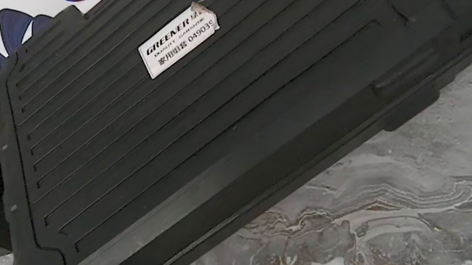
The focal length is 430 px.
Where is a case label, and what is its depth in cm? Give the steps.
Location: (192, 27)
Endpoints: (145, 65), (212, 11)
Size in the image = sqrt((212 - 145)**2 + (65 - 11)**2) = 86 px
True size ~ 6.6 cm
Depth = focal length * true size / size in the image = 430 * 6.6 / 86 = 33.0 cm
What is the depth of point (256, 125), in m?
0.277
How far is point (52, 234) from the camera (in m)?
0.320
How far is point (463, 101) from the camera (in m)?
0.295
